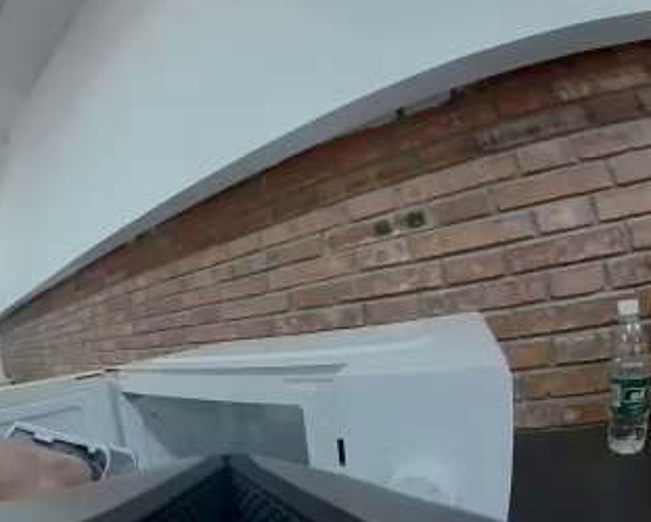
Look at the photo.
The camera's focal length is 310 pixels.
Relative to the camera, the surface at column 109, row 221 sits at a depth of 37.7 in.
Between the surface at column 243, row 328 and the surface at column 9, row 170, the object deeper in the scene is the surface at column 9, row 170.
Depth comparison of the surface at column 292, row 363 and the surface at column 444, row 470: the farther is the surface at column 292, row 363.
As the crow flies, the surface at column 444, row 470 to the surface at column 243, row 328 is 29.8 in.
